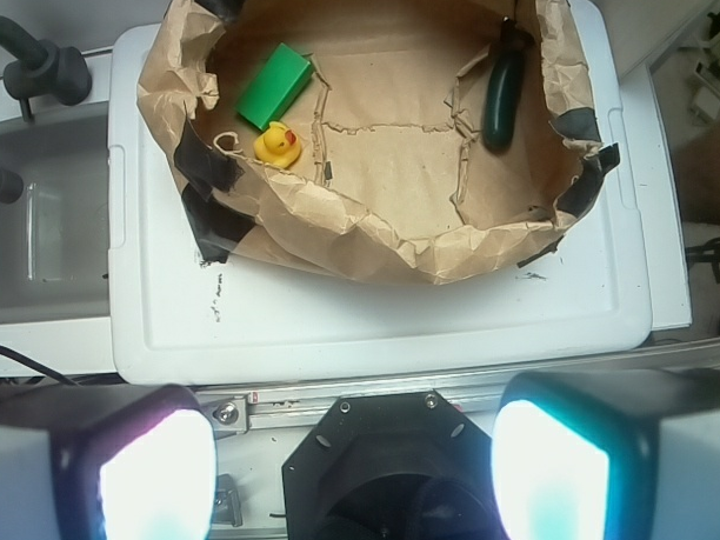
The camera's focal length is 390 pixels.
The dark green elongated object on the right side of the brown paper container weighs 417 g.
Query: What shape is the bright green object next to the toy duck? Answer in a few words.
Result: A rectangular block
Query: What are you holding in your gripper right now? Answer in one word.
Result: Nothing
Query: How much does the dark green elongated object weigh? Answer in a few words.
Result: 417 g
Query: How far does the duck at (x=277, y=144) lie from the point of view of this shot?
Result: The depth is 10.4 inches.
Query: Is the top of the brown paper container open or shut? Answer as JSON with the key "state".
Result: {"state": "open"}
